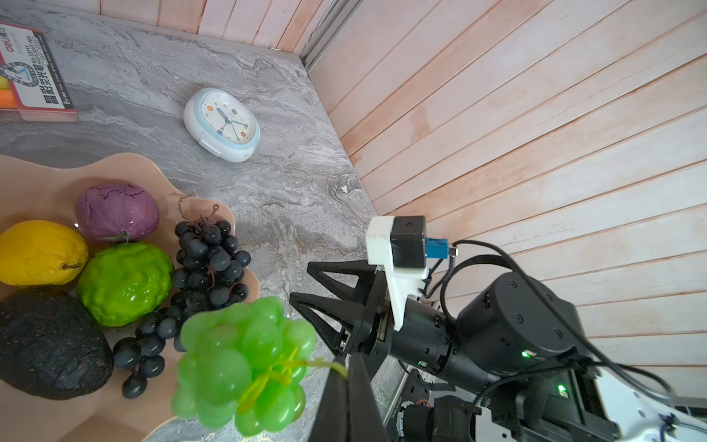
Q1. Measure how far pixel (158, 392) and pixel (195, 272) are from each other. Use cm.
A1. Somewhere around 10.8 centimetres.

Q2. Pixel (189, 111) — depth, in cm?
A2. I'd say 34.4 centimetres.

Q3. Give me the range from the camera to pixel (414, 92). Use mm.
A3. I'd say 574 millimetres.

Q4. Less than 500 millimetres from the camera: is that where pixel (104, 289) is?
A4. yes

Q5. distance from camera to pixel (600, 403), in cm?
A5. Roughly 22.0 centimetres from the viewpoint.

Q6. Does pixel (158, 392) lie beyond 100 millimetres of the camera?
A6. yes

